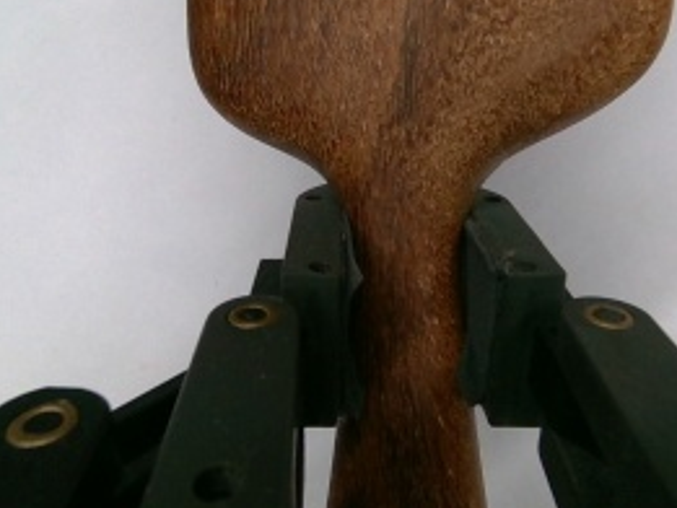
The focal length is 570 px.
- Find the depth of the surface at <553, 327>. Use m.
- ~0.078 m.
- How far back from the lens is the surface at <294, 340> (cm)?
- ~7.0 cm.
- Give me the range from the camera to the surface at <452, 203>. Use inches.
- ~3.8 in.
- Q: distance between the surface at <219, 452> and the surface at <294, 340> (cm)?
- ~1.9 cm.
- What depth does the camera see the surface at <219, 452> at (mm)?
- ~54 mm.
